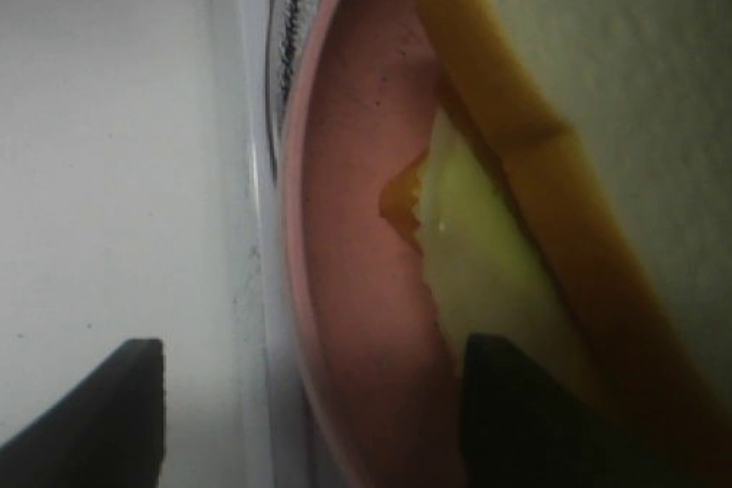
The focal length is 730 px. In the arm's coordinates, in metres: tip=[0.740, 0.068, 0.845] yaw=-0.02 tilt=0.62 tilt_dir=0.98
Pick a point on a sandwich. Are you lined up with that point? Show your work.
Sandwich: at (635, 53)
Spot straight below the gripper: (192, 357)
Gap right in the picture ≈ 0.058 m
Gap up in the picture ≈ 0.061 m
Picture right, in the arm's axes = (cos(yaw), sin(yaw)) = (cos(-0.02), sin(-0.02)) = (1.000, -0.020)
Picture up, in the arm's axes = (-sin(yaw), cos(yaw)) = (0.020, 1.000)
Move = gap right × picture right + gap up × picture up = 0.058 × (1.000, -0.020) + 0.061 × (0.020, 1.000) = (0.059, 0.060) m
New position = tip + move = (0.740, 0.068) + (0.059, 0.060) = (0.799, 0.128) m
Distance to move = √(0.059² + 0.060²) = 0.084 m
Lined up (within 0.02 m)? 0.084 ≥ 0.02, so no
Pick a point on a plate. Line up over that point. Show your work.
Plate: at (357, 244)
Spot straight below the gripper: (192, 357)
Gap right in the picture ≈ 0.021 m
Gap up in the picture ≈ 0.027 m
Picture right, in the arm's axes = (cos(yaw), sin(yaw)) = (cos(-0.02), sin(-0.02)) = (1.000, -0.020)
Picture up, in the arm's axes = (-sin(yaw), cos(yaw)) = (0.020, 1.000)
Move = gap right × picture right + gap up × picture up = 0.021 × (1.000, -0.020) + 0.027 × (0.020, 1.000) = (0.022, 0.027) m
New position = tip + move = (0.740, 0.068) + (0.022, 0.027) = (0.762, 0.095) m
Distance to move = √(0.022² + 0.027²) = 0.035 m
Lined up to begin with (within 0.02 m)? 0.035 ≥ 0.02, so no
